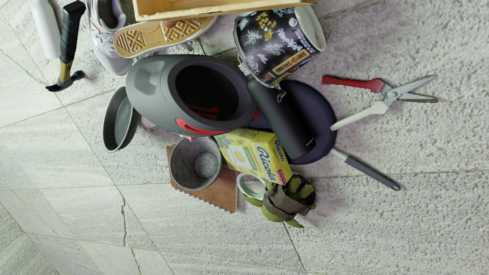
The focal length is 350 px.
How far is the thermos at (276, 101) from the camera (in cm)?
67.8
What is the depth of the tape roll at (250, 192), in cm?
90.6
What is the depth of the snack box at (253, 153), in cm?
79.4
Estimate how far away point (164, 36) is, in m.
0.679
